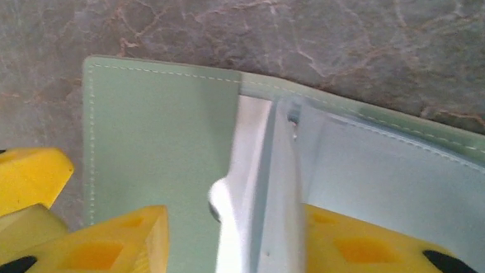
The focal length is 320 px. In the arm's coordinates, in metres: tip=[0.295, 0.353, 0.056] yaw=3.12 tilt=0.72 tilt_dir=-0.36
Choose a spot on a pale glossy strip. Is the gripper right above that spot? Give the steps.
Pale glossy strip: pixel (242, 165)
Where the gripper would land: (278, 179)
Offset right in the picture ~ -0.020 m
Offset up in the picture ~ -0.002 m
Picture right, in the arm's axes = (cos(yaw), sin(yaw)) = (cos(3.12), sin(3.12)) = (-1.000, 0.022)
Picture up, in the arm's axes = (-sin(yaw), cos(yaw)) = (-0.022, -1.000)
Move = offset right * picture right + offset up * picture up = -0.020 * (-1.000, 0.022) + (-0.002) * (-0.022, -1.000) = (0.020, 0.002) m
New position = tip + move = (0.295, 0.353) + (0.020, 0.002) = (0.315, 0.355) m
Length of the move = sqrt(0.020**2 + 0.002**2) = 0.02010 m
Lined up (within 0.02 m)? 0.02010 >= 0.02, so no
